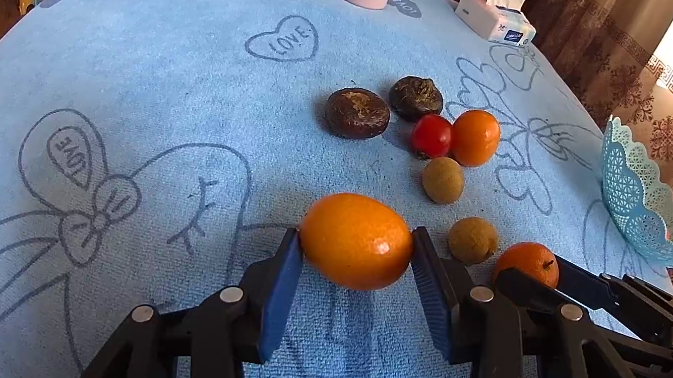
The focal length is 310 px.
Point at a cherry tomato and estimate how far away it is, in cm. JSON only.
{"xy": [430, 138], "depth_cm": 19.1}
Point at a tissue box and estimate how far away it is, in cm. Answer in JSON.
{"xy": [492, 22], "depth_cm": 41.2}
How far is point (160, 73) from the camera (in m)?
0.172
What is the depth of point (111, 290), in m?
0.085
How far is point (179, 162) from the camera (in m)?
0.139
